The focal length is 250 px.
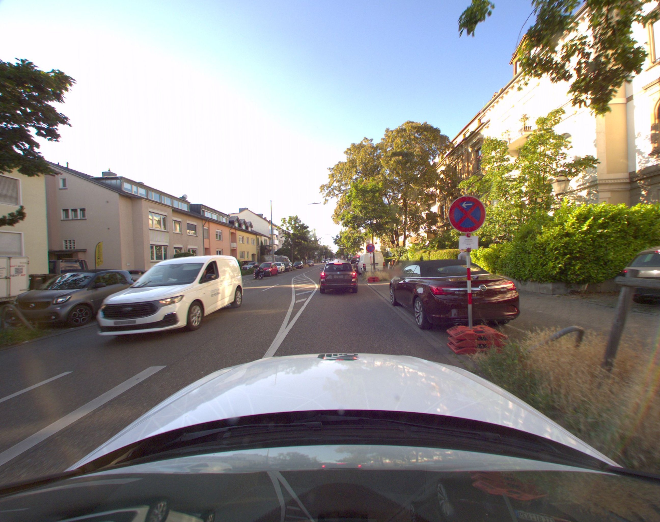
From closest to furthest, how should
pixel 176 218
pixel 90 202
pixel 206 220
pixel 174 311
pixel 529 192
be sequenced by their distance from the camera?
pixel 174 311 → pixel 529 192 → pixel 90 202 → pixel 176 218 → pixel 206 220

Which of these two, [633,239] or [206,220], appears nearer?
[633,239]

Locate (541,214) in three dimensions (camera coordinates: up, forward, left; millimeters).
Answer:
(1505, 8418, -7058)

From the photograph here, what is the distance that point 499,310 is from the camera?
174 inches

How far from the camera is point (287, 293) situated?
37.1 feet

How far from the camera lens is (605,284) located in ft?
26.2

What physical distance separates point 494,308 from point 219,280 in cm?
677

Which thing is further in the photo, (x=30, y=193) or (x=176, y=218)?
(x=176, y=218)

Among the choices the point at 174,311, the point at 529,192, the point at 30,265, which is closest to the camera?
the point at 174,311

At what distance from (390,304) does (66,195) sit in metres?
29.1

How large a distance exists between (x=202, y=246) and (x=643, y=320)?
3851 cm

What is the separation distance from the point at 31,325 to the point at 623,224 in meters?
16.3

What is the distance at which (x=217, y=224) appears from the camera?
3855 cm

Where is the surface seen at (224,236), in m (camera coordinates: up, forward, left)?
(3.76, 41.12, 18.28)

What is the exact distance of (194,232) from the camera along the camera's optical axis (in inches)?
1294

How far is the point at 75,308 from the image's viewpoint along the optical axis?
22.5 ft

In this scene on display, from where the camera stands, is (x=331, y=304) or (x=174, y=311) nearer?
(x=174, y=311)

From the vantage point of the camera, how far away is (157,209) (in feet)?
80.6

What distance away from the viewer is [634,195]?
11786 millimetres

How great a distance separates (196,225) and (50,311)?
29264 mm

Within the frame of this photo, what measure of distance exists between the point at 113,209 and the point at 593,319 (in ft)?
97.9

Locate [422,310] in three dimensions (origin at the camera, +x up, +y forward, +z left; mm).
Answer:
(-1014, 5017, -1793)

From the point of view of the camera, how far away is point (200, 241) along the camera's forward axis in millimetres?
33953
